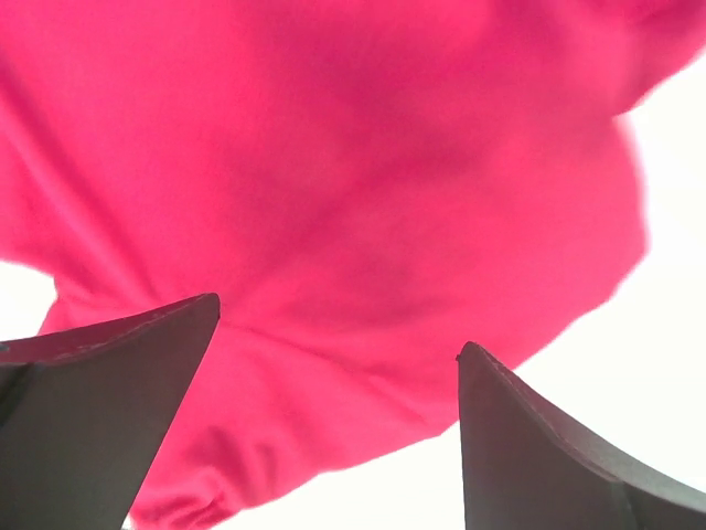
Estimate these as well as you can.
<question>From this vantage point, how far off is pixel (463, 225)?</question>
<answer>8.2 in, roughly.</answer>
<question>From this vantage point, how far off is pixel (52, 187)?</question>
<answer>7.4 in, roughly.</answer>
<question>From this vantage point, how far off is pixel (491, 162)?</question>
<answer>7.9 in, roughly.</answer>
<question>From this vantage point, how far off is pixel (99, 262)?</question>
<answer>7.9 in, roughly.</answer>
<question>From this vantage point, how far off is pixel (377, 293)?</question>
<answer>8.6 in, roughly.</answer>
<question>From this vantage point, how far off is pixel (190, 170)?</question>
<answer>7.7 in, roughly.</answer>
